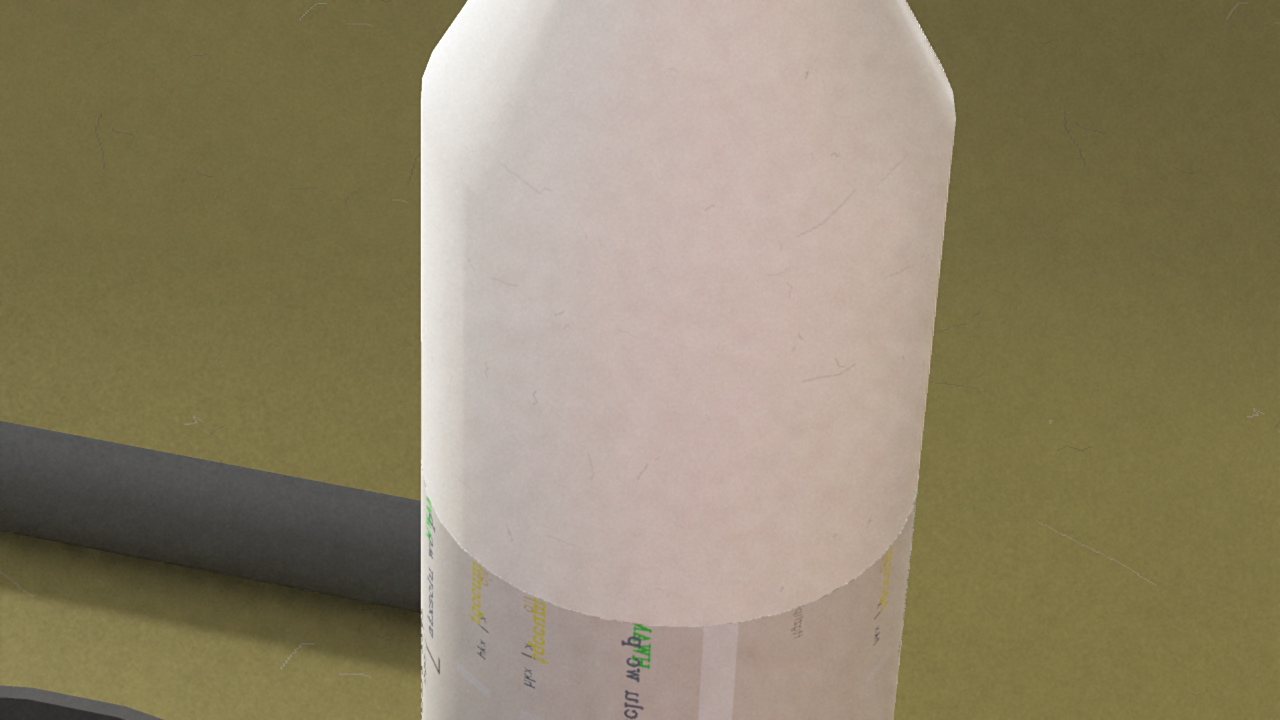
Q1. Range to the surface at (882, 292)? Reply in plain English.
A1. 62.1cm from the camera.

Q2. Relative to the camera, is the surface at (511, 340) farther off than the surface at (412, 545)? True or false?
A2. False

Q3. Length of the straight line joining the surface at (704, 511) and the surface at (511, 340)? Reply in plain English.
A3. Around 4.3cm, point to point.

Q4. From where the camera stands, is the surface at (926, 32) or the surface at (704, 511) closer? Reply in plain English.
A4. the surface at (704, 511)

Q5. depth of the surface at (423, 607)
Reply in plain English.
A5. Estimated at 69.6cm.

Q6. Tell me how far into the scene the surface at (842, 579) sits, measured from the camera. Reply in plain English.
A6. It's roughly 65.7cm from the lens.

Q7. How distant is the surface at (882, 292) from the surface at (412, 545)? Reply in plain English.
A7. About 26.3cm, straight-line.

